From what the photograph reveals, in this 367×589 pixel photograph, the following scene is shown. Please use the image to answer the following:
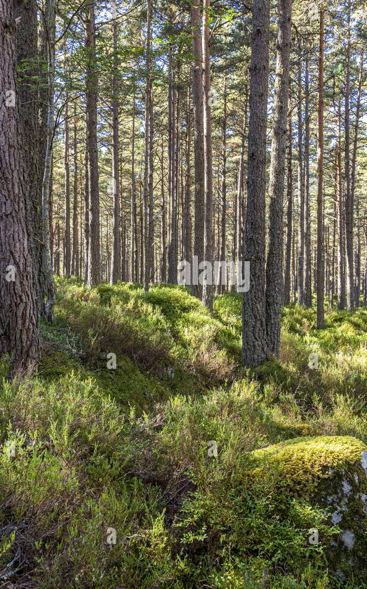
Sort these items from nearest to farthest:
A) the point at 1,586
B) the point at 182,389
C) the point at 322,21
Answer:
the point at 1,586, the point at 182,389, the point at 322,21

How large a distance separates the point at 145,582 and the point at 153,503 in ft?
2.27

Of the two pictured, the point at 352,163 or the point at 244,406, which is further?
the point at 352,163

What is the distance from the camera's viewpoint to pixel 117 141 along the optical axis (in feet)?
62.4

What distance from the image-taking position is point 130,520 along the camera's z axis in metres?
3.29

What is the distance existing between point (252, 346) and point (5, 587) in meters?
6.50

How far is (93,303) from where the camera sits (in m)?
9.89

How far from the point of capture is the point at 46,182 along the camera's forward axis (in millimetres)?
7615

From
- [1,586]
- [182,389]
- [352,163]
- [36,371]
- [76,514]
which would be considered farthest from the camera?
[352,163]

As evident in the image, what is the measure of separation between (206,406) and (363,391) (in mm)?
4580

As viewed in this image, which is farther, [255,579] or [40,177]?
[40,177]

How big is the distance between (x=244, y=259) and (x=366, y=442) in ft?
13.8

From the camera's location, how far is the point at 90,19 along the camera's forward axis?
44.2 ft

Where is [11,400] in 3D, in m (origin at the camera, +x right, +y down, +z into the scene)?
(-1.70, 1.06, 4.40)

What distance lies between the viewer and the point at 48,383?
5490 millimetres

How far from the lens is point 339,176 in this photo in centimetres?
2345

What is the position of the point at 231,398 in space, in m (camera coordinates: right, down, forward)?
(0.68, 1.45, 5.92)

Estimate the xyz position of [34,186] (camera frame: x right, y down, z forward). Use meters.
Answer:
(-2.58, -1.88, 7.74)

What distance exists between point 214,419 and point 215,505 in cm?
143

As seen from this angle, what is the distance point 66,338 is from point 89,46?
5093mm

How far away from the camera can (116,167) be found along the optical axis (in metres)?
18.2

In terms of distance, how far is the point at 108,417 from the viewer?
465 cm

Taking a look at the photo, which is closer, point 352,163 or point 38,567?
point 38,567
